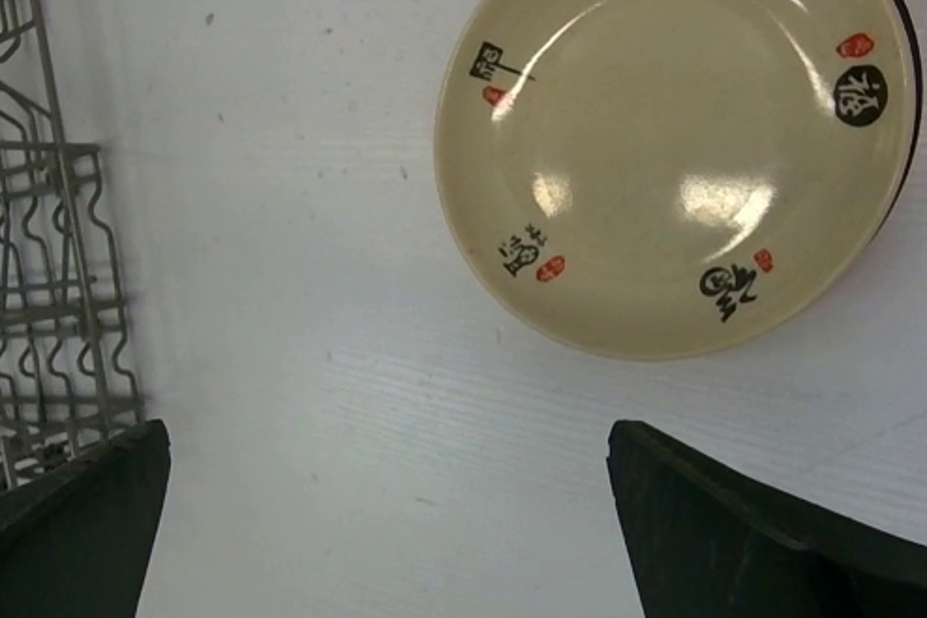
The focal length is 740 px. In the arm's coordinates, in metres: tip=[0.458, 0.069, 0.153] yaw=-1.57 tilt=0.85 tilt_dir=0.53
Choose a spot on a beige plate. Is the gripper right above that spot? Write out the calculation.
Beige plate: pixel (682, 89)
Going straight down, the gripper lands at: (570, 347)
Error right in the picture ≈ 0.033 m
Error up in the picture ≈ 0.088 m
Picture right, in the arm's axes = (cos(yaw), sin(yaw)) = (cos(-1.57), sin(-1.57)) = (0.001, -1.000)
Picture up, in the arm's axes = (-sin(yaw), cos(yaw)) = (1.000, 0.001)
Move = error right · picture right + error up · picture up = 0.033 · (0.001, -1.000) + 0.088 · (1.000, 0.001) = (0.088, -0.033) m
New position = tip + move = (0.458, 0.069) + (0.088, -0.033) = (0.546, 0.036) m
Length of the move = √(0.088² + (-0.033)²) = 0.094 m
Lined up (within 0.02 m)? 0.094 ≥ 0.02, so no
